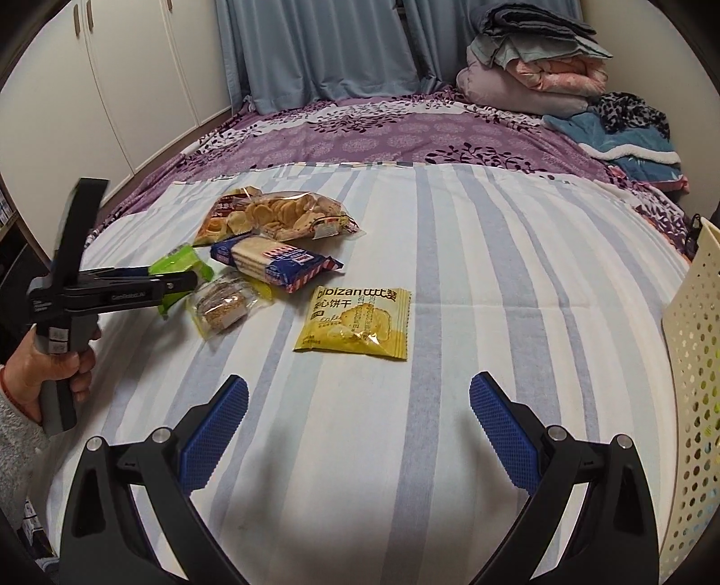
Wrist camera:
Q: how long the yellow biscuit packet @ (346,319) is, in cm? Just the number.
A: 6.9
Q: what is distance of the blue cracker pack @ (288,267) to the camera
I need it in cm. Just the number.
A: 19.6
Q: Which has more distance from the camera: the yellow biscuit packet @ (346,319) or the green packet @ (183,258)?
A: green packet
